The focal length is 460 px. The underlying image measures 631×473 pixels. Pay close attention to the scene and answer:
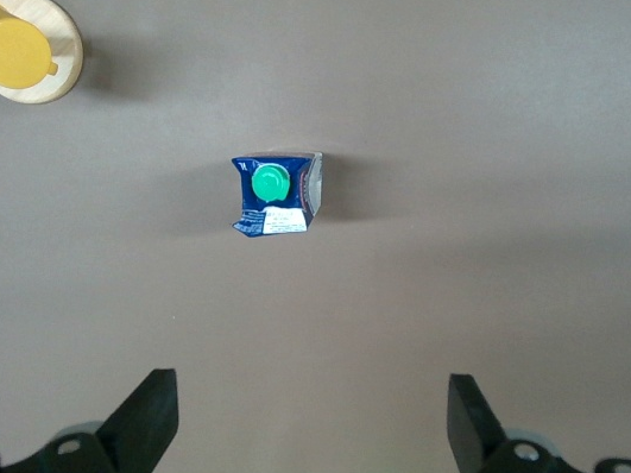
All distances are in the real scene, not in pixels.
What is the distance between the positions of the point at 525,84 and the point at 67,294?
0.671 metres

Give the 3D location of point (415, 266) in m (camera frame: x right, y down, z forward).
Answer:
(0.136, 0.041, 0.620)

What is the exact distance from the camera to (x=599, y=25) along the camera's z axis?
0.547 metres

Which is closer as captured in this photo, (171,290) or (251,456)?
(171,290)

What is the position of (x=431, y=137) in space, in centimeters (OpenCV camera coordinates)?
(15.1, -12.8, 58.5)

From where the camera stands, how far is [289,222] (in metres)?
0.410

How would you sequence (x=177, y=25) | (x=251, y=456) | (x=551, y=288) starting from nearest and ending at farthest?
(x=177, y=25) < (x=551, y=288) < (x=251, y=456)

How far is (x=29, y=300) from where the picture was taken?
653 mm

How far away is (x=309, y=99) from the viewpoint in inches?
22.92

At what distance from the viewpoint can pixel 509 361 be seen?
642 mm

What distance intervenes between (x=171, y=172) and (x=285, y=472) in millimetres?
464

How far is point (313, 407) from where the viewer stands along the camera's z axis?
0.669 m

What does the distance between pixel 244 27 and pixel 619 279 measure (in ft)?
1.975

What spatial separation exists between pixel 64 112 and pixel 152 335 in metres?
0.316

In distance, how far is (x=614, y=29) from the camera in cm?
54.7

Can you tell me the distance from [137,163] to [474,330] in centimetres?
50.8

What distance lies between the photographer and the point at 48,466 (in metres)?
0.105

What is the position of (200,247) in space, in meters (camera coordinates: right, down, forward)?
(-0.154, 0.015, 0.628)

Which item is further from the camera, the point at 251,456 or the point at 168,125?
the point at 251,456

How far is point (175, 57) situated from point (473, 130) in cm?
38.9

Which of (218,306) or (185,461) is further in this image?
(185,461)

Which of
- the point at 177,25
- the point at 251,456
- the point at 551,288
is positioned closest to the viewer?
the point at 177,25

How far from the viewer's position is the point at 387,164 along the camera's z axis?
59.4cm
